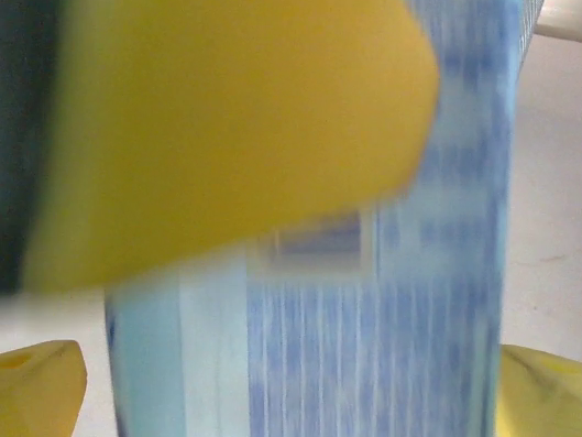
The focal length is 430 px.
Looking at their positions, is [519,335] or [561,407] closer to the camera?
[561,407]

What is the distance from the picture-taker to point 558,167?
15.25 inches

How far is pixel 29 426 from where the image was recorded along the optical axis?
7.5 cm

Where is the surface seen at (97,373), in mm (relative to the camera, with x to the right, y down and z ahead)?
(-151, 121, 334)

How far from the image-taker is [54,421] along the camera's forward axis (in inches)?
3.26

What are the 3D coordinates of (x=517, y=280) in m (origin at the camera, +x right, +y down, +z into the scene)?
(0.169, 0.046, 0.326)

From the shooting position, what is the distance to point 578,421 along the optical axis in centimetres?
6.9

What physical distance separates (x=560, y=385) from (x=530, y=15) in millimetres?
281

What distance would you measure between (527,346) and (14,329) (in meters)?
0.411

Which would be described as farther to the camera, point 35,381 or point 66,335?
point 66,335

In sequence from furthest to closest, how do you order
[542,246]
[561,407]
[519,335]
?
1. [542,246]
2. [519,335]
3. [561,407]

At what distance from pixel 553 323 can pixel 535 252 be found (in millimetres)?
59

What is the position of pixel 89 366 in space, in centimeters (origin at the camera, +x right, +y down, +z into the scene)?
(-16.0, 11.7, 34.0)

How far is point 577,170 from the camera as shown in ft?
1.253

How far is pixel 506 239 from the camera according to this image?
1.148ft

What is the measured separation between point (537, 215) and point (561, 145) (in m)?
0.091

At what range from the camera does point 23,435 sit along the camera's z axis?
0.241 ft

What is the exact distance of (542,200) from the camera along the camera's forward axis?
0.367 meters

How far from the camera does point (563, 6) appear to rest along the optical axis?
51.8 centimetres

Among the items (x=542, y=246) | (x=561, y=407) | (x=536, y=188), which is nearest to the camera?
(x=561, y=407)

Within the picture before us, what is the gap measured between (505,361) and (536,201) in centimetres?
32.6

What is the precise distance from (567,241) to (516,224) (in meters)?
0.037
